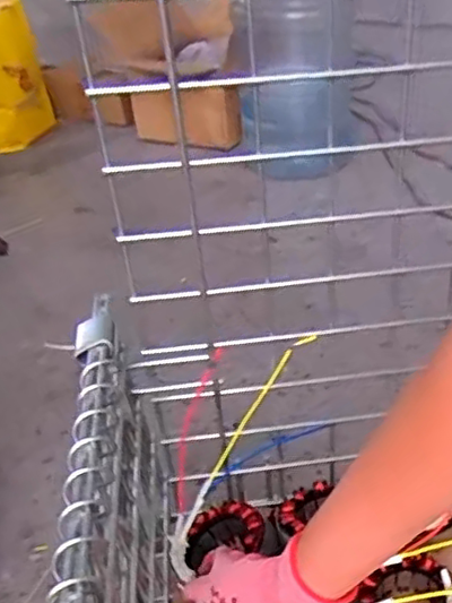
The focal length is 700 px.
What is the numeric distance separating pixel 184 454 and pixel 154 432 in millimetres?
36

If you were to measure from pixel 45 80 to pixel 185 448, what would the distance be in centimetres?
156.7

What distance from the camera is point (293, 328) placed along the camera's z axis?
0.568m

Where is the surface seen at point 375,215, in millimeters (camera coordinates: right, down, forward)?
(112, -63, 522)

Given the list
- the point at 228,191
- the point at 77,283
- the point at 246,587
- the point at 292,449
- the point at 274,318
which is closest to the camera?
the point at 246,587

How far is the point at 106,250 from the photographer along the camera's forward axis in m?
1.402

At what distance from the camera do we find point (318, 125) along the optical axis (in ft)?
1.595

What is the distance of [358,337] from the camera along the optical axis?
1.887 feet

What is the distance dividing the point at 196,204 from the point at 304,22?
0.444ft

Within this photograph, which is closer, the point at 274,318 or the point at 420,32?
the point at 420,32

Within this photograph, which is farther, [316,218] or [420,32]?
[316,218]

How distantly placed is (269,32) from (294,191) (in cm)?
10.3

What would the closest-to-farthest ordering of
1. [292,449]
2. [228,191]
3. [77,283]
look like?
[228,191]
[292,449]
[77,283]

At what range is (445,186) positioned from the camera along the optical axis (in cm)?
51.6

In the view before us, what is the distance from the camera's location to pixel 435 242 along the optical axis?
53.7cm

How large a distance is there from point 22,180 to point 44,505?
1063 mm

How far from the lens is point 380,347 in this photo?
0.581 m

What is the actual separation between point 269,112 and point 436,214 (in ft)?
0.485

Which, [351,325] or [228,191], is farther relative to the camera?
[351,325]

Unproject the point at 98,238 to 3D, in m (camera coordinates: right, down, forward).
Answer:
(-0.246, -0.119, 1.466)

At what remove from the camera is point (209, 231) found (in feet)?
1.706

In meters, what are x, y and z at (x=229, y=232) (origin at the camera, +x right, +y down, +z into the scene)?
(0.005, -0.048, 0.522)

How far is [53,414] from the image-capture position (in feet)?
3.408
